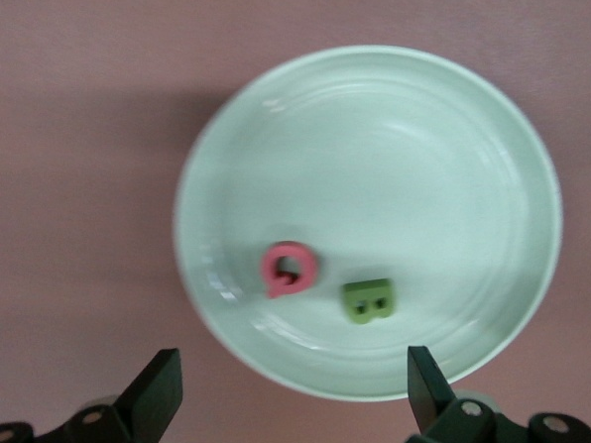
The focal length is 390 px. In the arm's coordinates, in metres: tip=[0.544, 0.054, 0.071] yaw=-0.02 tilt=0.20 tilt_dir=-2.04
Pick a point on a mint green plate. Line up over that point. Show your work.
Mint green plate: at (378, 157)
Going straight down, the gripper lands at: (309, 283)
Gap right in the picture ≈ 0.039 m
Gap up in the picture ≈ 0.073 m
Picture right, in the arm's axes = (cos(yaw), sin(yaw)) = (cos(-0.02), sin(-0.02)) = (1.000, -0.020)
Picture up, in the arm's axes = (-sin(yaw), cos(yaw)) = (0.020, 1.000)
Move = gap right × picture right + gap up × picture up = 0.039 × (1.000, -0.020) + 0.073 × (0.020, 1.000) = (0.040, 0.072) m
New position = tip + move = (0.544, 0.054) + (0.040, 0.072) = (0.584, 0.126) m
Distance to move = √(0.040² + 0.072²) = 0.082 m
Lined up to begin with (within 0.02 m)? 0.082 ≥ 0.02, so no
